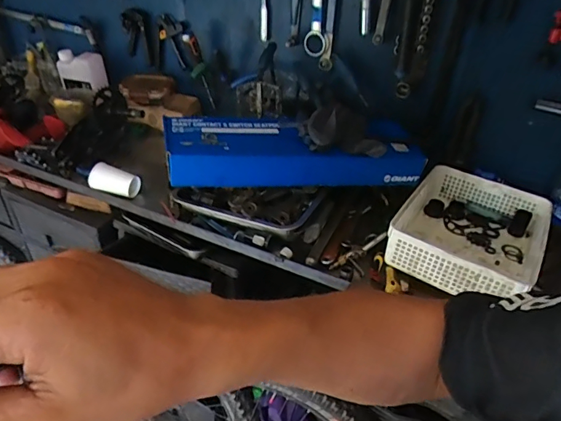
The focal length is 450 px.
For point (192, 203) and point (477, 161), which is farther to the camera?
point (477, 161)

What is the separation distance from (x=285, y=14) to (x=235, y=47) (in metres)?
0.184

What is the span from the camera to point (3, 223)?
1.326 m

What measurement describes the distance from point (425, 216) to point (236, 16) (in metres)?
0.653

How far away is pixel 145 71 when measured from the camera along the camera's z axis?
1.265 m

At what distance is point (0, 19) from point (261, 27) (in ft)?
2.848

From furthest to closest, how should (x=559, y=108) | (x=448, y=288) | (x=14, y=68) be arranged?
1. (x=14, y=68)
2. (x=559, y=108)
3. (x=448, y=288)

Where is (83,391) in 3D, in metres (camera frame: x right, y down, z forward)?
(-0.082, 0.075, 0.186)

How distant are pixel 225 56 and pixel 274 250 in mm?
586

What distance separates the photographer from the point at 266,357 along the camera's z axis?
0.244m

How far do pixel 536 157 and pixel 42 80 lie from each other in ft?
4.671

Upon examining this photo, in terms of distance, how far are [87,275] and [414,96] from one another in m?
0.919

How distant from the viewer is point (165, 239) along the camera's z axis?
3.246 feet

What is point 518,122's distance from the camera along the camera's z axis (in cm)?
91.3

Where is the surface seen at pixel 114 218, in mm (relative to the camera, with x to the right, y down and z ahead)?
(-411, 19, 1108)

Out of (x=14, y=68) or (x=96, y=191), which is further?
(x=14, y=68)

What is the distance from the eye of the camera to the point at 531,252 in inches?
35.45

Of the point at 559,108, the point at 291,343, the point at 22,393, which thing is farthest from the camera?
the point at 559,108

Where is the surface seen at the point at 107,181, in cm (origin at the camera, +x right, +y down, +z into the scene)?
(-39.0, -6.4, 100.5)

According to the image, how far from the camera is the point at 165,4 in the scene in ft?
3.770

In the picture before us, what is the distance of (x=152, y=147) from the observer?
124.4 cm

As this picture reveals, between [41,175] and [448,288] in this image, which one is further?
[41,175]

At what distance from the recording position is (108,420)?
7.69 inches
